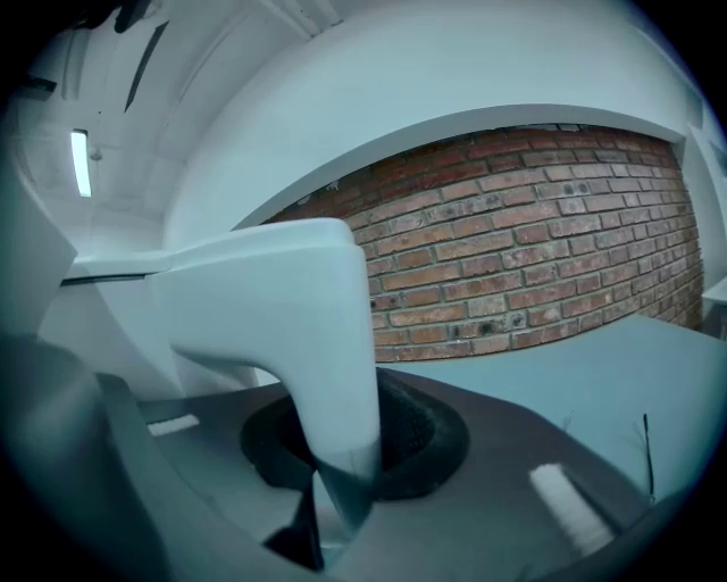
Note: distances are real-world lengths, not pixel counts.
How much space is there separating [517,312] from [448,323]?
0.204 meters

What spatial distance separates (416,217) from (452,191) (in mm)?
137

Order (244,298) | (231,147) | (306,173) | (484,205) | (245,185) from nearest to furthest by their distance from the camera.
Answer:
(244,298), (484,205), (306,173), (245,185), (231,147)

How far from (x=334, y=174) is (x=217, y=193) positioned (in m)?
0.859

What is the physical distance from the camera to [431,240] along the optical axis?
47.4 cm

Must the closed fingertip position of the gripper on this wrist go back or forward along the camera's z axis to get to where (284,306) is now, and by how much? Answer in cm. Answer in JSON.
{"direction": "back", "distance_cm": 4.9}

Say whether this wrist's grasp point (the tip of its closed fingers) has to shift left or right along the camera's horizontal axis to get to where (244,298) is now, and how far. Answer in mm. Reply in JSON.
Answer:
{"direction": "left", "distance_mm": 36}

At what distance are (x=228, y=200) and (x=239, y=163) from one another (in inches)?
8.41

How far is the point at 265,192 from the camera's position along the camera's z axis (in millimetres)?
577

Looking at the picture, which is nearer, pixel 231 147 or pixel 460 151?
pixel 460 151

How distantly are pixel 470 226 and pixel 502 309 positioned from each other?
251mm

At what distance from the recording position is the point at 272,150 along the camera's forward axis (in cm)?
56.0

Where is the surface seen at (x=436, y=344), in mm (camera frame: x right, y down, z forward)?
(227, 183, 478)

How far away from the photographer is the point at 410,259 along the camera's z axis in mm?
502

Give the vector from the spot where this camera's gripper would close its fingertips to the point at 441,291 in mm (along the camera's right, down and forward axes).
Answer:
(237, -33, 362)

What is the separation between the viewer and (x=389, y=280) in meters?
0.533

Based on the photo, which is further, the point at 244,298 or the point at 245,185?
the point at 245,185

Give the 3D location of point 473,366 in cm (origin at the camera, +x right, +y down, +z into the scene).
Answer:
(30.8, 22.8, 39.9)

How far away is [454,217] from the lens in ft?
1.445

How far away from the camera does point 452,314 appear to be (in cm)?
45.7

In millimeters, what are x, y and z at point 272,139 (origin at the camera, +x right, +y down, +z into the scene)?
(-395, -638, 562)

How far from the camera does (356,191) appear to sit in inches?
22.21

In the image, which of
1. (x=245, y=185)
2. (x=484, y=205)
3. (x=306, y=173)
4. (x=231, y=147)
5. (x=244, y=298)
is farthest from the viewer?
(x=231, y=147)

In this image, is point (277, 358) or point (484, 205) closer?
point (277, 358)

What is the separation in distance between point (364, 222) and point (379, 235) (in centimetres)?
7.7

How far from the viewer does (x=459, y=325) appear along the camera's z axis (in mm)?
449

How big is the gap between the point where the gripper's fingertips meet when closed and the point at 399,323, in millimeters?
441
